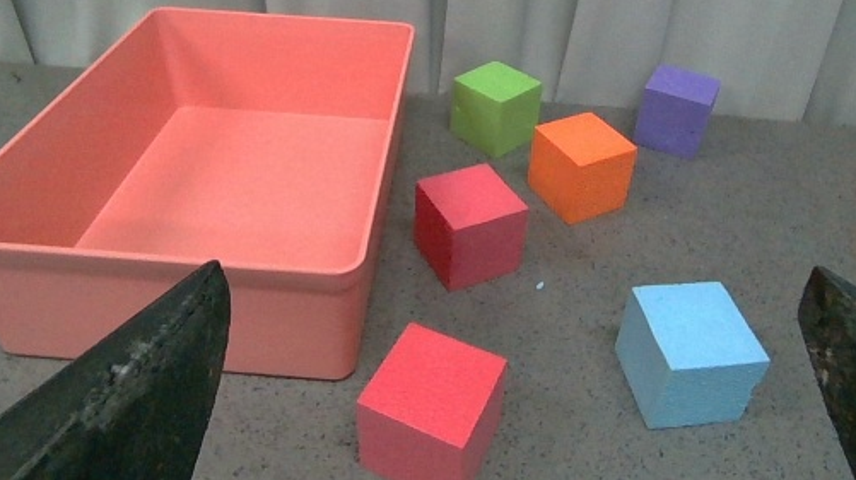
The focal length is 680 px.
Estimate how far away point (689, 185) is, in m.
0.63
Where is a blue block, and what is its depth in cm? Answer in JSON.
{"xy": [692, 359], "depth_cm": 37.8}
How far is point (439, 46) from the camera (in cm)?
72.9
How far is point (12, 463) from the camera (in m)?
0.06
